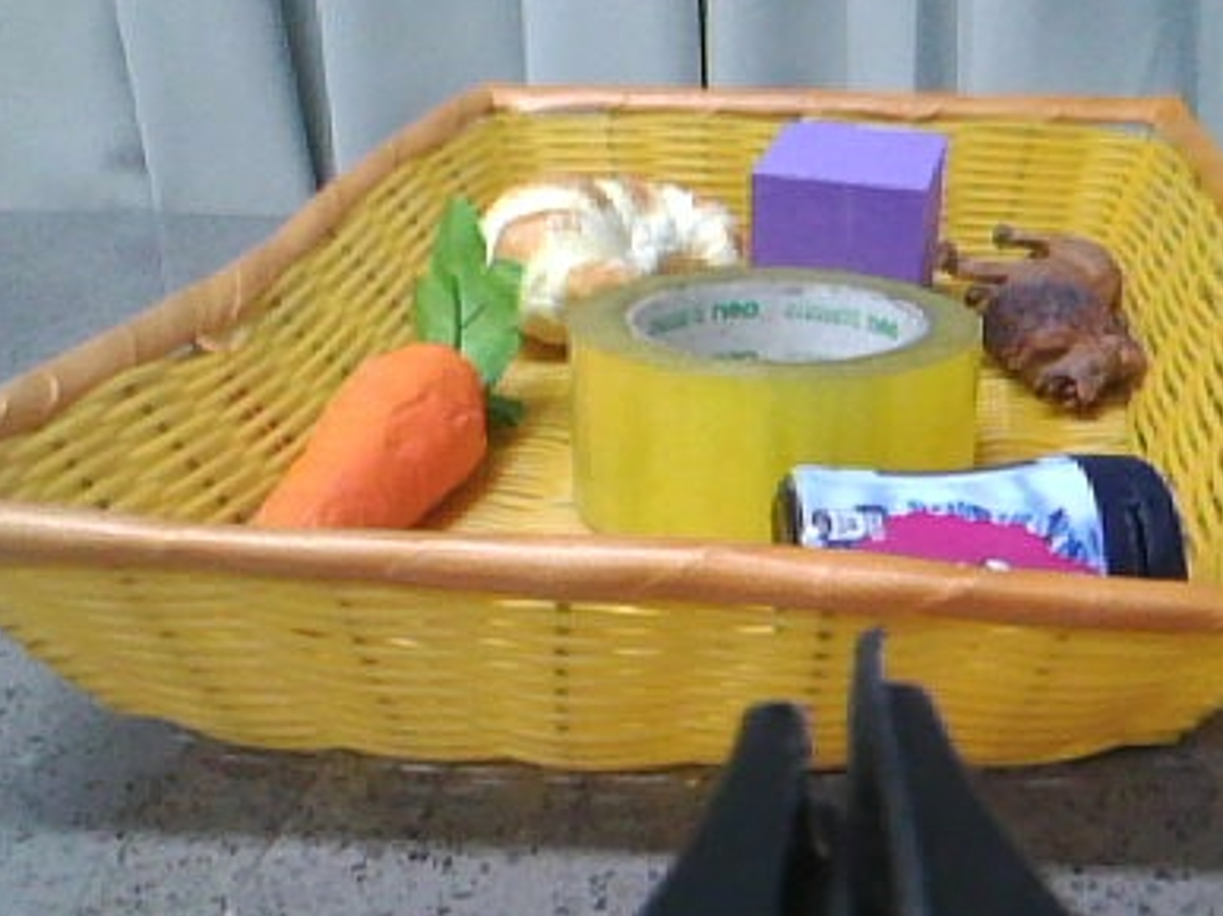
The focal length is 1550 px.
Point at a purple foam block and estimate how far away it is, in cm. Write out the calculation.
Location: (845, 197)
Endpoints: (754, 190), (940, 209)
Size in pixels = √((940 − 754)² + (209 − 190)²) = 187 px
Actual size ≈ 6.2 cm
Depth = focal length × actual size / size in pixels = 1550 × 6.2 / 187 = 51.4 cm
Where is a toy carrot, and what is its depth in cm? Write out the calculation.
Location: (402, 434)
Endpoints: (364, 364), (487, 441)
Size in pixels = √((487 − 364)² + (441 − 364)²) = 145 px
Actual size ≈ 3.8 cm
Depth = focal length × actual size / size in pixels = 1550 × 3.8 / 145 = 40.6 cm
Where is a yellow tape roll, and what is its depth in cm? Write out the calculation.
Location: (712, 380)
Endpoints: (573, 404), (974, 404)
Size in pixels = 974 − 573 = 401 px
Actual size ≈ 10.1 cm
Depth = focal length × actual size / size in pixels = 1550 × 10.1 / 401 = 39.0 cm
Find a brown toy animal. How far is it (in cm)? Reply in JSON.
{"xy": [1050, 301], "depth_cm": 48.6}
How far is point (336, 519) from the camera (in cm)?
35.5
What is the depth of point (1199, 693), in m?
0.279
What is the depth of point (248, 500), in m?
0.381
